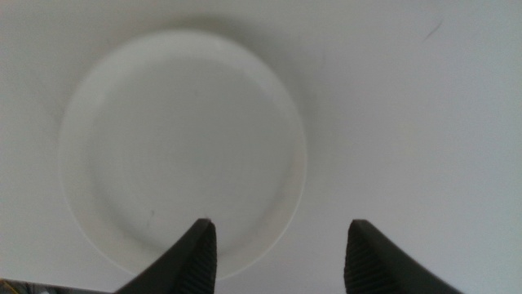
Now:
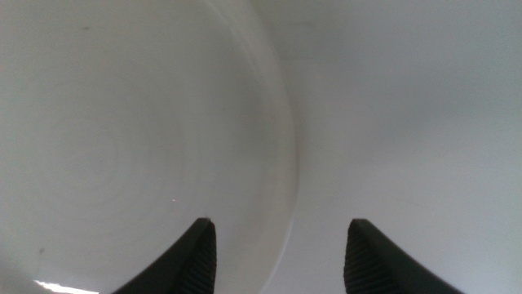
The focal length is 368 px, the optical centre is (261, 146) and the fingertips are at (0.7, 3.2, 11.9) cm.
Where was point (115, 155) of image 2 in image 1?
[204, 156]
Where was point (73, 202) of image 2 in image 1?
[175, 183]
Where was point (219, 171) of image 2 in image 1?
[261, 171]
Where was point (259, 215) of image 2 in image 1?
[282, 199]
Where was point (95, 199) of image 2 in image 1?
[189, 182]
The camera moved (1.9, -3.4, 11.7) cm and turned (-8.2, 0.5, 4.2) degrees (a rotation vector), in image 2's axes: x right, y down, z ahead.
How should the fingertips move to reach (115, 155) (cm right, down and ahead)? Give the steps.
Match in image 1: (204, 156)
Lens distortion: small
Without the rotation = (204, 156) rotated by (8.2, -0.5, -4.2) degrees = (199, 107)
Parallax in x = 199 - 115 = 84 px
Pixels from centre = 199 - 261 = -62 px
Depth = (focal length × move right - pixels from centre × move ahead) / parallax = (368 × 1.9 - (-62) × 11.7) / 84 = (699.2 - (-725.4)) / 84 = 1424.6 / 84 = 17.0 cm
Right of the camera = (x - centre x) × depth / focal length = (115 - 261) × 17.0 / 368 = -6.7 cm
Down from the camera = (y - centre y) × depth / focal length = (155 - 146) × 17.0 / 368 = 0.4 cm
Offset = (right, down, depth) - fingertips = (-6.7, 0.4, 17.0) - (0.7, 3.2, 11.9) = (-7.4, -2.8, 5.1) cm
Between the fingers? no
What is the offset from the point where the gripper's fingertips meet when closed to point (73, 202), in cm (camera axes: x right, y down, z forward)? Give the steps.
Match in image 1: (175, 183)
Lens distortion: small
Without the rotation = (175, 183) rotated by (8.2, -0.5, -4.2) degrees = (173, 137)
Parallax in x = 173 - 73 = 100 px
Pixels from centre = 173 - 261 = -88 px
Depth = (focal length × move right - pixels from centre × move ahead) / parallax = (368 × 1.9 - (-88) × 11.7) / 100 = (699.2 - (-1029.6)) / 100 = 1728.8 / 100 = 17.3 cm
Right of the camera = (x - centre x) × depth / focal length = (73 - 261) × 17.3 / 368 = -8.8 cm
Down from the camera = (y - centre y) × depth / focal length = (202 - 146) × 17.3 / 368 = 2.6 cm
Offset = (right, down, depth) - fingertips = (-8.8, 2.6, 17.3) - (0.7, 3.2, 11.9) = (-9.5, -0.6, 5.4) cm
Between the fingers? no
